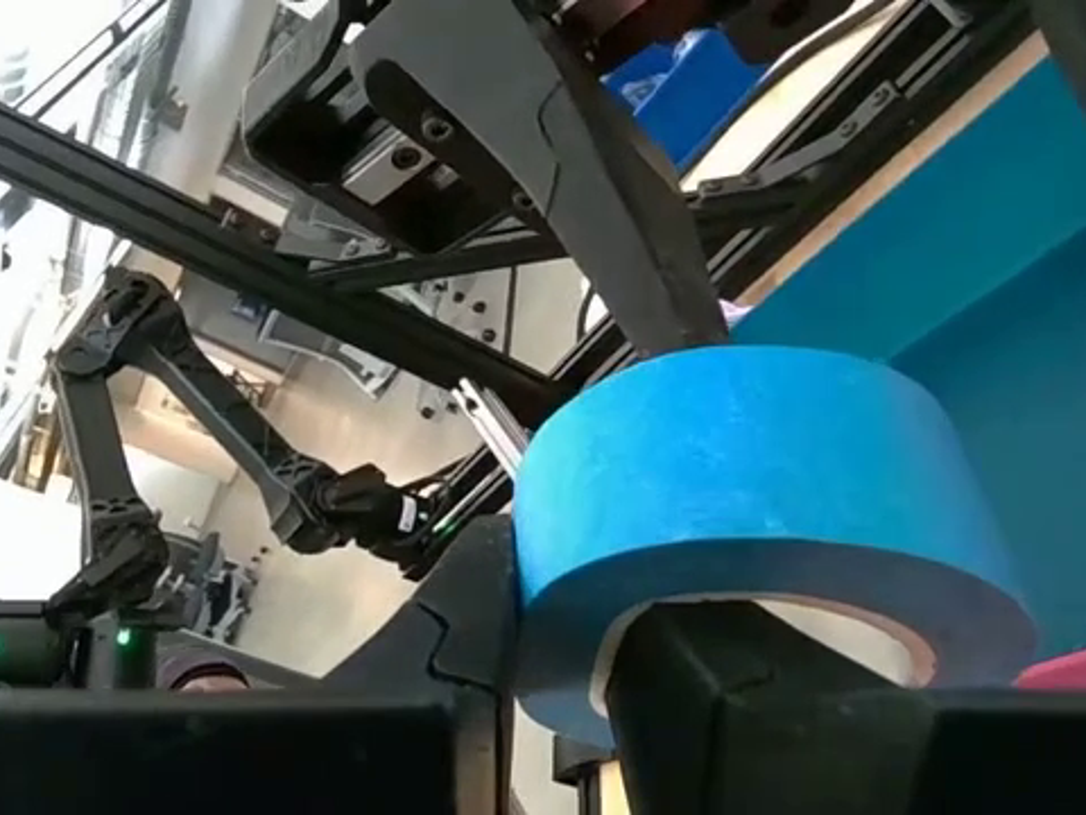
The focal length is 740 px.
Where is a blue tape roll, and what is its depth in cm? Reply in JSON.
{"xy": [750, 472], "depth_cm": 7.6}
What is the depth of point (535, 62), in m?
0.12
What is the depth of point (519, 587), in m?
0.09
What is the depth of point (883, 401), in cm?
8.3
